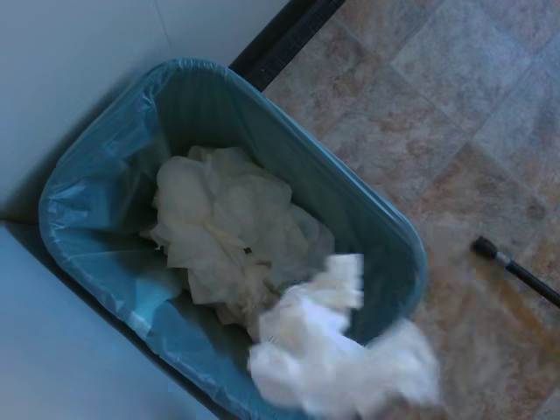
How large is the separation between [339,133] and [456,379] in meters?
0.464

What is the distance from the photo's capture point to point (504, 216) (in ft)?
3.046

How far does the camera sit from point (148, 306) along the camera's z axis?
565 millimetres

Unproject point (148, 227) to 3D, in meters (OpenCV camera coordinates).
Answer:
(-0.198, 0.020, 0.749)

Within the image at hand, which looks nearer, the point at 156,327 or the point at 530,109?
the point at 156,327

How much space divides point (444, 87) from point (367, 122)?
6.12 inches

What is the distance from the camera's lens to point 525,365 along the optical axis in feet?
2.985

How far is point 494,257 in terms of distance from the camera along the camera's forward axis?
2.988 feet

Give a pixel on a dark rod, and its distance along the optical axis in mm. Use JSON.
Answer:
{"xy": [516, 269], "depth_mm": 910}

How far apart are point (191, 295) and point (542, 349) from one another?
62.0cm

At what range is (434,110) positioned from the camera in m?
0.931

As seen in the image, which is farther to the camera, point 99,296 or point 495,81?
point 495,81

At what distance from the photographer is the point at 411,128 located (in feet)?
3.029

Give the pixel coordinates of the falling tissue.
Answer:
(337,358)

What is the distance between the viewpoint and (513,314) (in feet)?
3.002

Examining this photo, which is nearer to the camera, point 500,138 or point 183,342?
point 183,342

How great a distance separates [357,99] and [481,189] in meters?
0.270

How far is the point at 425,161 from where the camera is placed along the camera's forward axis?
92.1 cm

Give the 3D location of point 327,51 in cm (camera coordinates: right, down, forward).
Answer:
(7.0, -28.2, 91.8)

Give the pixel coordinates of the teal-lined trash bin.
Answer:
[96, 166]
